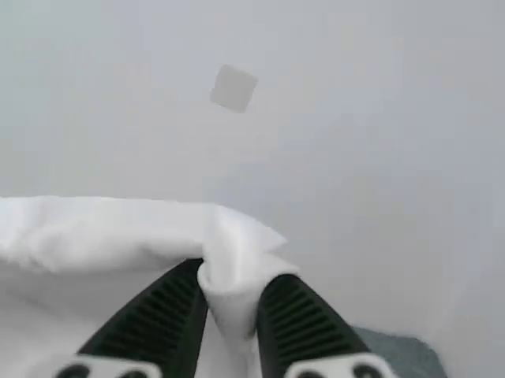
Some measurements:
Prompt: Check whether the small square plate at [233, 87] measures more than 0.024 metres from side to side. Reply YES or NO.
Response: YES

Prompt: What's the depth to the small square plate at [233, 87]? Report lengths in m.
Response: around 0.536 metres

